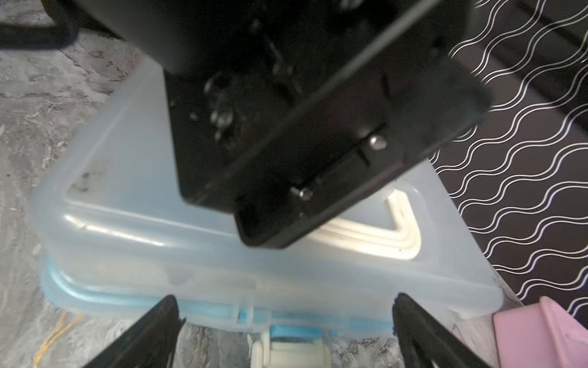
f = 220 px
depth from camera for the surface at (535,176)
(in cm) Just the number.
39.2
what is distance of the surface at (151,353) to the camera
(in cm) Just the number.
7.8
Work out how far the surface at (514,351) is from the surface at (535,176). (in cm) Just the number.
27.2
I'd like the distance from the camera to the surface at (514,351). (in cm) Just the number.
29.2
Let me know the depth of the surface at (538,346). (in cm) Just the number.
27.4
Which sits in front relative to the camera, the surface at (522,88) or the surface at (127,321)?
surface at (127,321)
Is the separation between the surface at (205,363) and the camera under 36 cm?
yep
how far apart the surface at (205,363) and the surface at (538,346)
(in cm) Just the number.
38.4
